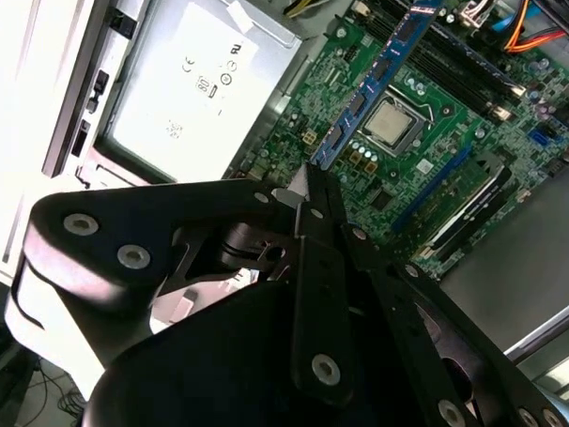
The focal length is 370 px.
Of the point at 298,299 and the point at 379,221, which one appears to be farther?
the point at 379,221

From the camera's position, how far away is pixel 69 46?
0.204 m

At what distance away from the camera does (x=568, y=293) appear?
0.816 ft

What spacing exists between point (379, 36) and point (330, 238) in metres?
0.267

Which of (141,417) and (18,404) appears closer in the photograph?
(141,417)

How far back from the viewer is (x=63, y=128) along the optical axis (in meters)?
0.225

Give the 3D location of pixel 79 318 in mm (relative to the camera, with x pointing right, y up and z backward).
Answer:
(-38, -20, -69)

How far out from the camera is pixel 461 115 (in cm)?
33.7

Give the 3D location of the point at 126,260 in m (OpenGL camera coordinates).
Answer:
(-0.030, -0.009, -0.071)

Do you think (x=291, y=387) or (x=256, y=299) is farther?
(x=256, y=299)

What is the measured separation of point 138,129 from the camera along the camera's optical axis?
234 mm

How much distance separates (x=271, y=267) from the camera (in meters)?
0.113

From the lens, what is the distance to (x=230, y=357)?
66 millimetres

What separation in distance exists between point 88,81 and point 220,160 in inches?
3.42

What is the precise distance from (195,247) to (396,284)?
0.055 m

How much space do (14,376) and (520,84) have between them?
7.507 feet

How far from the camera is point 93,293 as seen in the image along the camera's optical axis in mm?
68

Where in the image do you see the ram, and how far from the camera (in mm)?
[379, 76], 158 mm
